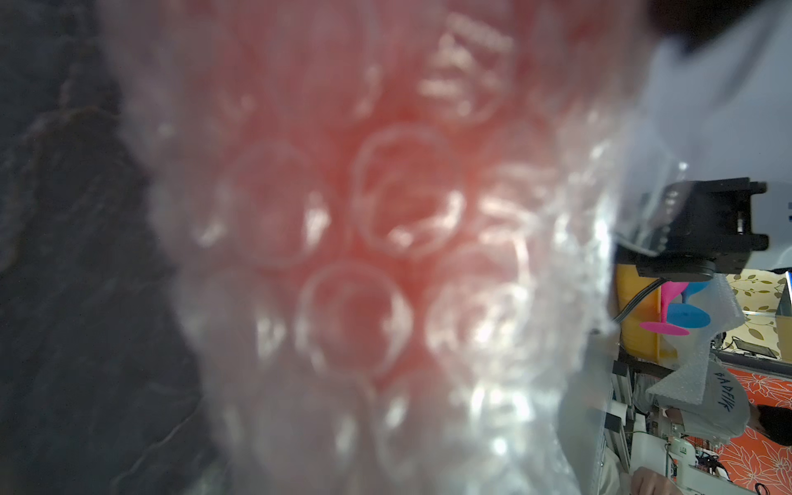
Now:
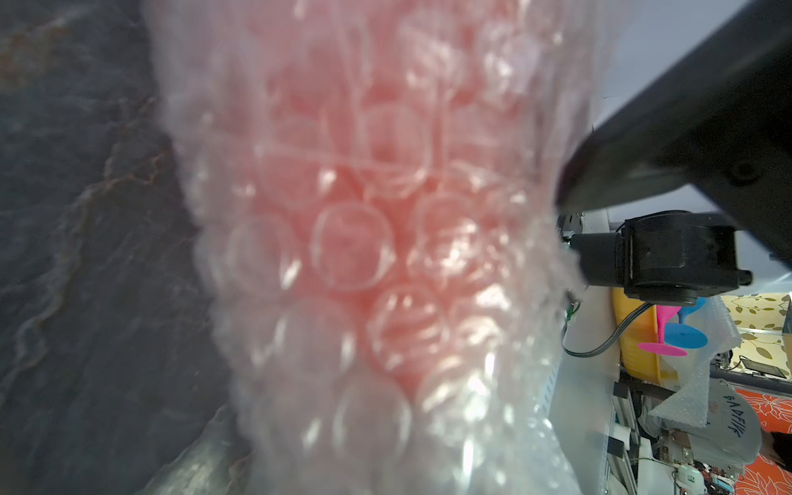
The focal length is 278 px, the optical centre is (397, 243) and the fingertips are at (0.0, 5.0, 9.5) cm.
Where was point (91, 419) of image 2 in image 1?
[62, 394]
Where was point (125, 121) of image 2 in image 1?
[83, 36]
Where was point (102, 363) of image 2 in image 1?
[72, 330]
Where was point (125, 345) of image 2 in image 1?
[99, 310]
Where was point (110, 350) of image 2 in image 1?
[81, 315]
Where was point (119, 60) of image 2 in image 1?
out of view
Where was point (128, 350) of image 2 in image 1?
[103, 316]
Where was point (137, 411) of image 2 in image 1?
[118, 385]
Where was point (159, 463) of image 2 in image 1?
[147, 442]
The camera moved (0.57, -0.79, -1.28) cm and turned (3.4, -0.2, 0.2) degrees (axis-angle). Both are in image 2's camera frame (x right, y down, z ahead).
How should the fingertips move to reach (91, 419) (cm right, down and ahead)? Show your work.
Match in image 1: (62, 394)
Lens distortion: small
Without the rotation = (62, 394) rotated by (-3.4, 0.2, -0.2) degrees = (53, 417)
Parallax in x = 53 - 91 = -38 px
Pixels from centre = 53 - 397 = -344 px
Depth = (focal length × move right - pixels from centre × move ahead) / parallax = (278 × 0.57 - (-344) × (-1.28)) / (-38) = (158.46 - 440.32) / (-38) = -281.86 / (-38) = 7.4 cm
Right of the camera ≈ -8.2 cm
Down from the camera ≈ 4.4 cm
Offset = (right, down, depth) - fingertips = (-8.2, 4.4, 7.4) - (0.0, 5.0, 9.5) = (-8.2, -0.6, -2.1) cm
Between the fingers? no
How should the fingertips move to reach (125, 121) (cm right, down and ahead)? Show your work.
Match in image 1: (83, 36)
Lens distortion: small
Without the rotation = (83, 36) rotated by (-3.4, 0.2, -0.2) degrees = (97, 62)
Parallax in y = 62 - 121 = -59 px
Pixels from centre = 62 - 243 = -181 px
Depth = (focal length × move down - pixels from centre × move ahead) / parallax = (278 × (-0.79) - (-181) × (-1.28)) / (-59) = (-219.62 - 231.68) / (-59) = -451.3 / (-59) = 7.6 cm
Right of the camera ≈ -7.4 cm
Down from the camera ≈ -3.2 cm
Offset = (right, down, depth) - fingertips = (-7.4, -3.2, 7.6) - (0.0, 5.0, 9.5) = (-7.4, -8.2, -1.9) cm
Between the fingers? no
